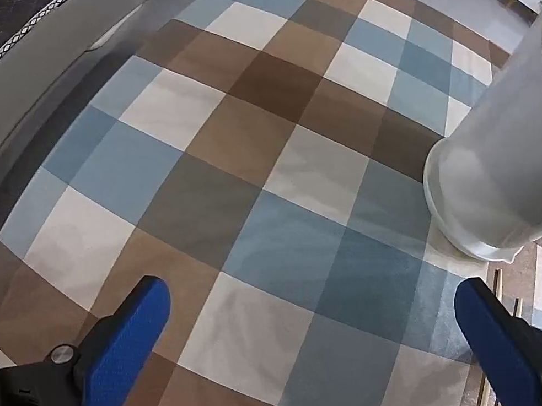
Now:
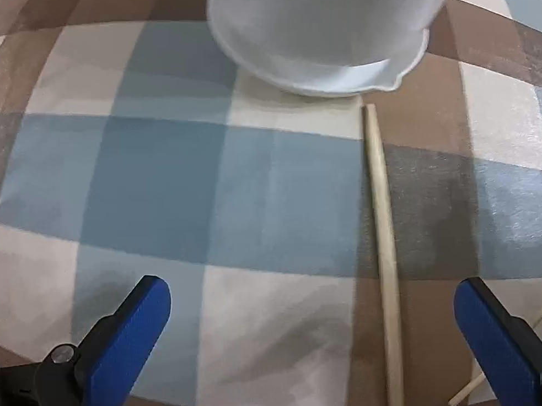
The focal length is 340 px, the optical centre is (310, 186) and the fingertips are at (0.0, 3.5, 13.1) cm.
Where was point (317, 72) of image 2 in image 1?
[476, 244]
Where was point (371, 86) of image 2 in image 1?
[501, 259]
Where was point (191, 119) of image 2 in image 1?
[401, 249]
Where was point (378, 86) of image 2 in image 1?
[504, 259]
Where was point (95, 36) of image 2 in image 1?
[328, 151]
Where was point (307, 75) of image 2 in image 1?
[470, 242]
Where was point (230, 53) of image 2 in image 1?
[433, 211]
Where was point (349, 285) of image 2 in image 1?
[467, 368]
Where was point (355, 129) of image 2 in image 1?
[485, 281]
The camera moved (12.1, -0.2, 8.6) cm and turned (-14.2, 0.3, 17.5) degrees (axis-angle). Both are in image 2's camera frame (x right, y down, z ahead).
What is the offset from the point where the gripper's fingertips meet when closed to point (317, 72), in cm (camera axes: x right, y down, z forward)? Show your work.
Match in image 1: (476, 244)
Lens distortion: too large to triangulate
Depth ≈ 14.1 cm
Right of the camera ≈ 0.3 cm
Down from the camera ≈ -4.9 cm
From the fingertips = (right, down, depth) - fingertips = (0.3, -4.9, 14.1) - (0.0, 3.5, 13.1) = (0.3, -8.4, 1.0) cm
Between the fingers? no
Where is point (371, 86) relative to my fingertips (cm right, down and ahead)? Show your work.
Match in image 1: (501, 259)
Lens distortion: too large to triangulate
Depth ≈ 14.9 cm
Right of the camera ≈ 2.8 cm
Down from the camera ≈ -4.6 cm
From the fingertips = (right, down, depth) - fingertips = (2.8, -4.6, 14.9) - (0.0, 3.5, 13.1) = (2.8, -8.1, 1.8) cm
Between the fingers? no
